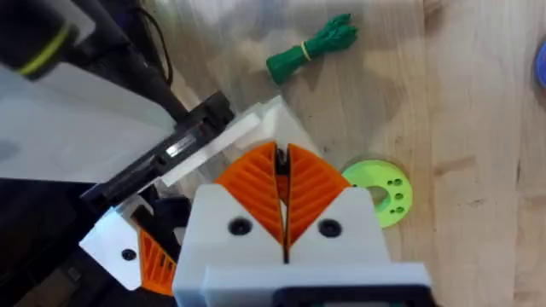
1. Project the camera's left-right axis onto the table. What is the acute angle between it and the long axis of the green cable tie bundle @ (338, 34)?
29 deg.
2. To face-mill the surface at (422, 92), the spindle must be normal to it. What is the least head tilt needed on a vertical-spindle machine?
0 deg.
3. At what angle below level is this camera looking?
66 deg.
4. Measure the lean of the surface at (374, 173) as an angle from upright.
83 deg.
